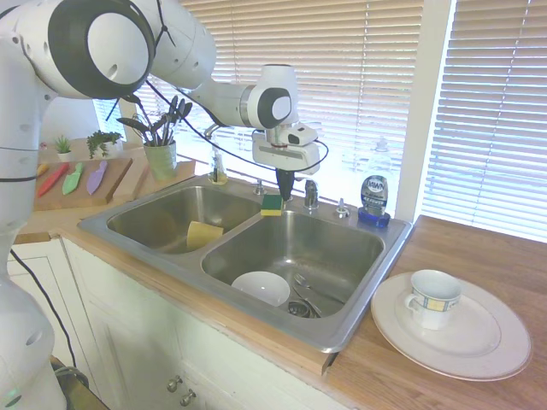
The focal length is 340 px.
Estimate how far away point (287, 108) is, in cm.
73.2
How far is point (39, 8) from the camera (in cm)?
34.6
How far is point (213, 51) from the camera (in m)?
0.527
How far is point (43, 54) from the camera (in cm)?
34.6
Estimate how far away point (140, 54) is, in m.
0.371
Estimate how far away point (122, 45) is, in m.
0.348
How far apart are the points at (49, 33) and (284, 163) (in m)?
0.584
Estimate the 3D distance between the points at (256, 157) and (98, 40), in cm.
59.5
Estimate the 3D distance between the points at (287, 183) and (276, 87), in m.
0.260
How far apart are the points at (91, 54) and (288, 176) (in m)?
0.587
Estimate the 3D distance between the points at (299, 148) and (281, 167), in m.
0.095
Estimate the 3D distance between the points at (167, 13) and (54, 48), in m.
0.172
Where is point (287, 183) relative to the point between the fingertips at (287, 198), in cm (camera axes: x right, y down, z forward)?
-0.2, -4.0, -4.2
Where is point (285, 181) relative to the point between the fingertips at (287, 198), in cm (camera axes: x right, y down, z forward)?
-0.6, -4.4, -4.0
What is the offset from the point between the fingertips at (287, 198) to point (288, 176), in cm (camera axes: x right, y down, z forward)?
0.0, -5.7, -5.4
